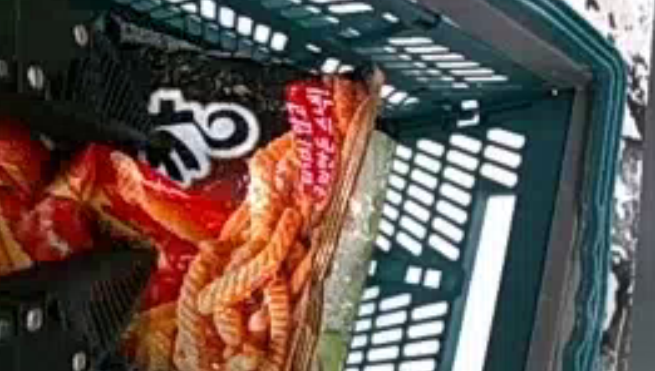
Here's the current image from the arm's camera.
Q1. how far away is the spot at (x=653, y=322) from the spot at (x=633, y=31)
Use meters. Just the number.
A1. 0.99

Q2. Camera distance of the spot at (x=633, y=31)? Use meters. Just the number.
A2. 1.81

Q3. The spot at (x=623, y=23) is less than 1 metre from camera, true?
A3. No

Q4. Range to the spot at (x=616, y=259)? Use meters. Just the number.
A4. 1.74

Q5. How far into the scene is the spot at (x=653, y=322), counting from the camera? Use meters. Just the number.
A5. 1.86

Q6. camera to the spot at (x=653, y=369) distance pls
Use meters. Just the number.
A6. 1.85

